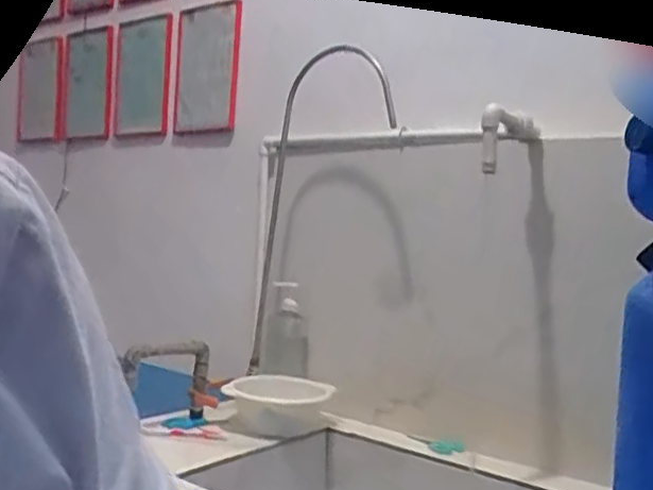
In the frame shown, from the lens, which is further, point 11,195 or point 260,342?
point 260,342

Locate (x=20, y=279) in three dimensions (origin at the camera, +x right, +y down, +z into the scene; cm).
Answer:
(-10.6, 1.2, 23.0)

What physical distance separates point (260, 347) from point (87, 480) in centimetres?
124.0

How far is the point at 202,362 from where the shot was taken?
1.329m

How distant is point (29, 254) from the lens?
234 mm

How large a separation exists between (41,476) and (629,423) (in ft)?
2.216

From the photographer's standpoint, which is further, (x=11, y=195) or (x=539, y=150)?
(x=539, y=150)

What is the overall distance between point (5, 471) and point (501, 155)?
1.124 metres

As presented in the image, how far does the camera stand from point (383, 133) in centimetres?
140.3

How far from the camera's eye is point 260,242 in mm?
1700

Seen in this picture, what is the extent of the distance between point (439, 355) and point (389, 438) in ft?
0.627

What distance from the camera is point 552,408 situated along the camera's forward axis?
1.179 metres

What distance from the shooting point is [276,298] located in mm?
1530

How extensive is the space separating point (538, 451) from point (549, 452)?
0.020 m

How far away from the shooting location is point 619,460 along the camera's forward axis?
75.6 centimetres

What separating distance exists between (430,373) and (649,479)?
0.648 metres

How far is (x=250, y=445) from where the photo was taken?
1287 mm

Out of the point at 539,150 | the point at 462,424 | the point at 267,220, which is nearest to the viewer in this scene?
the point at 539,150

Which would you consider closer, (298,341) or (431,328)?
(431,328)

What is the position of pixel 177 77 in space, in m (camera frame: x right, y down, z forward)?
(-0.406, -0.458, 1.815)

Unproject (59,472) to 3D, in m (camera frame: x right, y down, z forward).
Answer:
(-0.092, 0.079, 0.229)

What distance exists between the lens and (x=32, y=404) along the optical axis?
8.97 inches

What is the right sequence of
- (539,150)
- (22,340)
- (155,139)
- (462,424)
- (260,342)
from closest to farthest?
(22,340) < (539,150) < (462,424) < (260,342) < (155,139)
